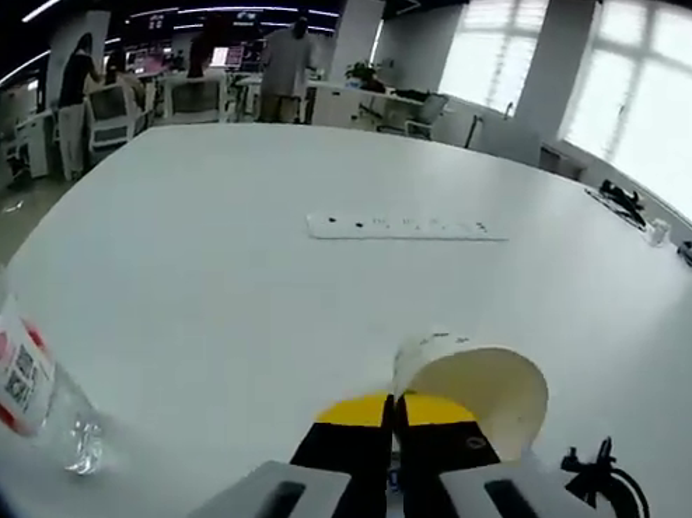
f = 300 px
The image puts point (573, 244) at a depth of 17.5 in.
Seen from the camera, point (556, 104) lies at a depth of 78.3 in.
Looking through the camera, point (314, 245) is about 12.3 in away.
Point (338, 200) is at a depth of 16.1 in.
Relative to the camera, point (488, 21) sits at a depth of 106.9 in.
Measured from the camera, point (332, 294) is 10.1 in away.
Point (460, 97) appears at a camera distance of 138.6 in.
